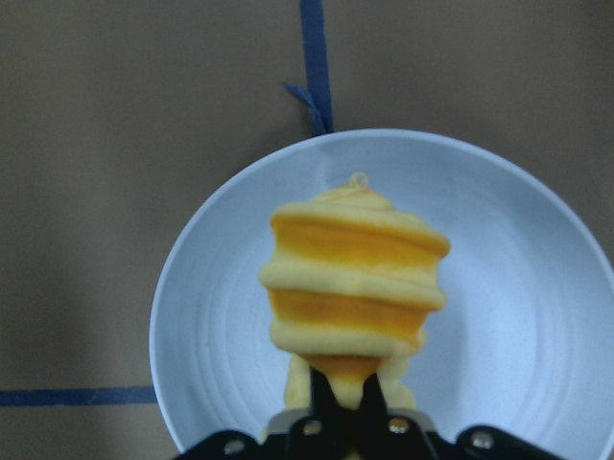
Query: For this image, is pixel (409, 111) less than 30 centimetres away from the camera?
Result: Yes
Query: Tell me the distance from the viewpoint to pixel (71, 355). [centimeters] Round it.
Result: About 24 centimetres
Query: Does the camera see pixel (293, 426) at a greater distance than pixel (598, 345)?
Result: No
